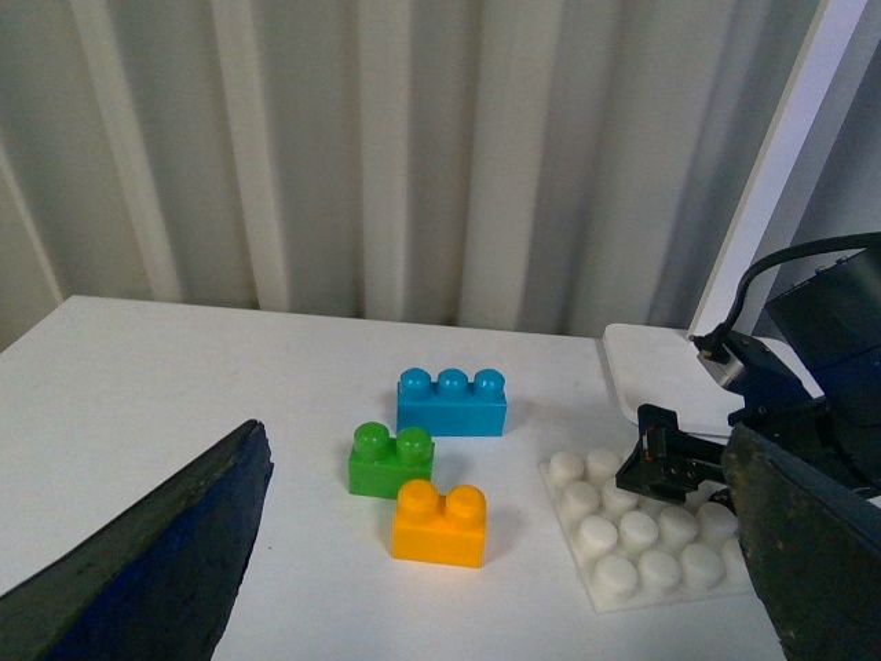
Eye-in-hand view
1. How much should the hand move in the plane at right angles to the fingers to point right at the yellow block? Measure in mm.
left 9, down 227
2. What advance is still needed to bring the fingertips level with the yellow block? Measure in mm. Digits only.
179
